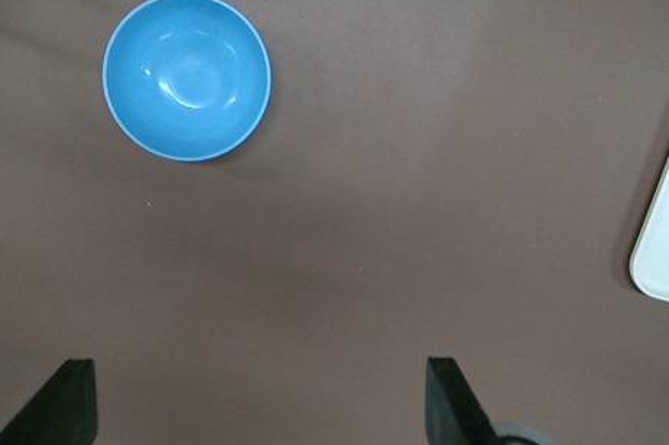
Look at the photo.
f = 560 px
Describe the move, relative to the hand, that would put the fingertips at the blue bowl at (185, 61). Give it in cm. left by 8.7 centimeters / up by 11.7 centimeters / forward by 32.8 centimeters
